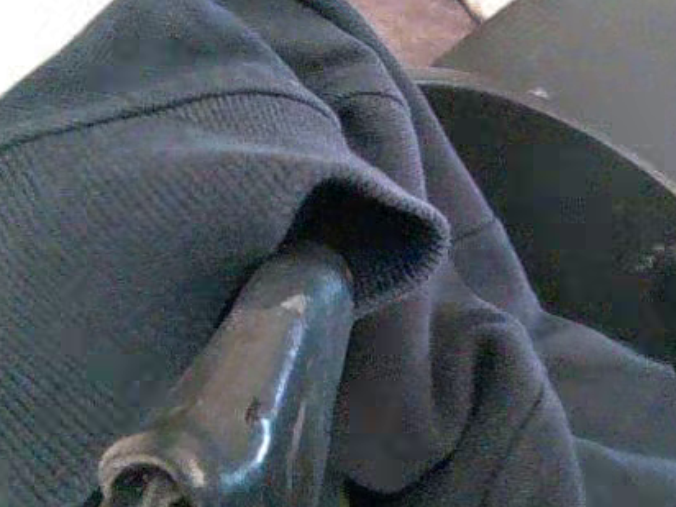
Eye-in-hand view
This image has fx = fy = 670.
Roughly how far is the surface at <43, 12> from the garment at <173, 209> in the actual scene? Reply in plain English. -> About 119.2 cm apart.
Could you estimate how far the garment at <173, 209> is from the camera? Reply in plain English. -> Roughly 9.1 cm from the viewpoint.
how far away is the surface at <43, 12> from the camera in this shot
Reply in plain English. -> It's roughly 111.8 cm from the lens.
how far apart the surface at <99, 399> and the surface at <223, 127>
Reply in plain English. -> It comes to 4.3 cm.
What's the z-distance of the surface at <99, 399> from the camera? Reply in plain English. -> The camera is 8.8 cm from the surface at <99, 399>.
